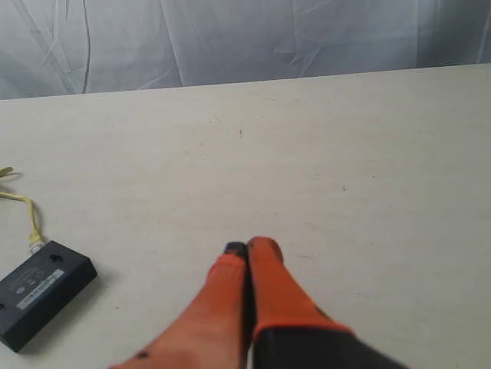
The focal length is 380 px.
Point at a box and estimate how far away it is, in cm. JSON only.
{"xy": [42, 294], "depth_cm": 31.5}
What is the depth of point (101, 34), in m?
0.795
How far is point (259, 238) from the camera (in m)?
0.357
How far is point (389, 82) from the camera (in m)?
0.613
